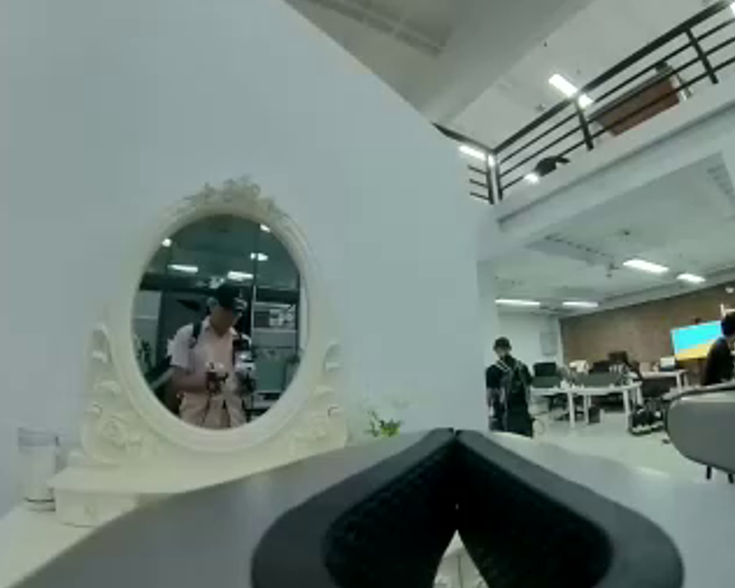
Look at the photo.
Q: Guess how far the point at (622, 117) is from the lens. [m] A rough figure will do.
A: 2.4
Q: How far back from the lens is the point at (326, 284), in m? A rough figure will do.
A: 1.1
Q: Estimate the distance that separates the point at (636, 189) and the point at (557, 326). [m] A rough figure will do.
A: 3.6
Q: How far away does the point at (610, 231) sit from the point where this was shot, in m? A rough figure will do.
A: 3.4
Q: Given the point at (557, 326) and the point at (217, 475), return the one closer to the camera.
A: point at (217, 475)
